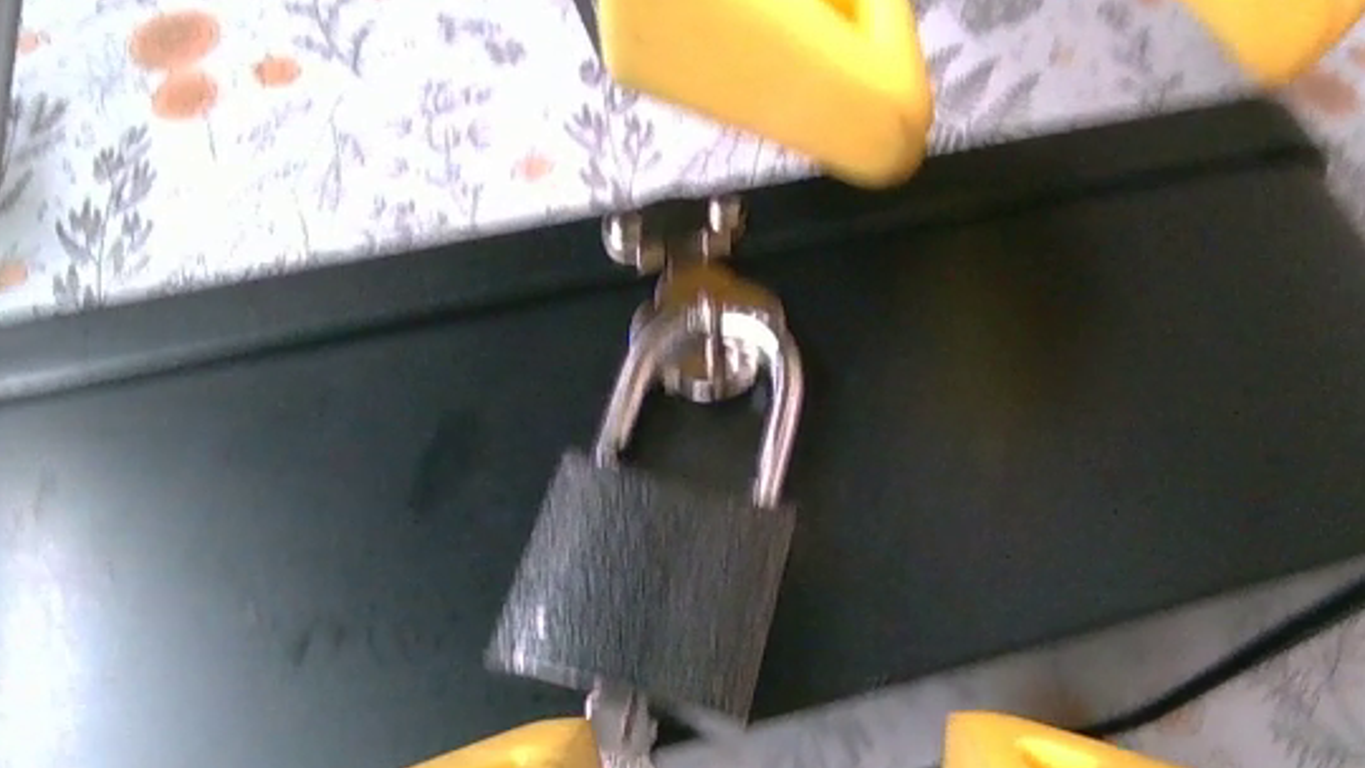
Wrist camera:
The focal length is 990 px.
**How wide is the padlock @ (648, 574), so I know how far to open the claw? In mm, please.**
My estimate is 30 millimeters.

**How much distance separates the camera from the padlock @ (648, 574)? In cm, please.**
11.8 centimeters.

